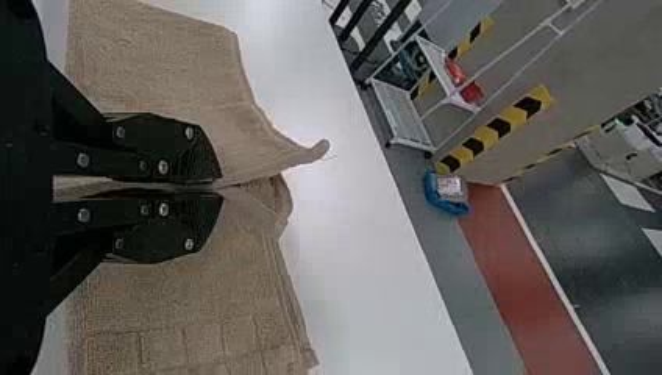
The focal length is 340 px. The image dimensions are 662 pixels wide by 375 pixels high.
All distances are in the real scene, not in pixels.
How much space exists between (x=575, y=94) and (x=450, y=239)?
41.89 inches

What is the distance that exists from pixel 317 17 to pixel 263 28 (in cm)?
17.5

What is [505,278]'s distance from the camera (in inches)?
83.29

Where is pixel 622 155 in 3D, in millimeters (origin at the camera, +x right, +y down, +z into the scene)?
(4564, -488, 5355)

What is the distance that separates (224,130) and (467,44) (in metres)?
2.309

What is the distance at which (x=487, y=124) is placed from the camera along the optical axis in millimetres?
2059

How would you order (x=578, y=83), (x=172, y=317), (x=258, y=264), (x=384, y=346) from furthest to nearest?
(x=578, y=83) → (x=384, y=346) → (x=258, y=264) → (x=172, y=317)

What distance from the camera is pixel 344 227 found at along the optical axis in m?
0.411

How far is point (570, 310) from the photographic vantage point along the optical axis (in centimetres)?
237.8

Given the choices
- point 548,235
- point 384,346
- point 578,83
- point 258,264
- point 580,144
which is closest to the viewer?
point 258,264

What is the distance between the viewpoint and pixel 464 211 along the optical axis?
2.112 metres

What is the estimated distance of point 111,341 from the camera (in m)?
0.219

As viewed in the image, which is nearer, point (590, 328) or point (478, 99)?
point (478, 99)

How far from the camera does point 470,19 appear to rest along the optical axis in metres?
2.197

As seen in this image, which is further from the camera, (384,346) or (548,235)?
(548,235)

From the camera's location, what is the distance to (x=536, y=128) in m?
2.095

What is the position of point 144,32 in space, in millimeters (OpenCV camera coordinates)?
(-212, -170, 371)

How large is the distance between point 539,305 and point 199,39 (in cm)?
249.7

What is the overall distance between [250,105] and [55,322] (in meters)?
0.262

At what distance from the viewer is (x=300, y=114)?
48.2cm

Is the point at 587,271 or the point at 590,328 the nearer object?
the point at 590,328

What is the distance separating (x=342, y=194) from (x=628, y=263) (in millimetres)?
4640

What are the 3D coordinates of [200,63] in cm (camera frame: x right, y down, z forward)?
(-15.8, -14.3, 39.3)
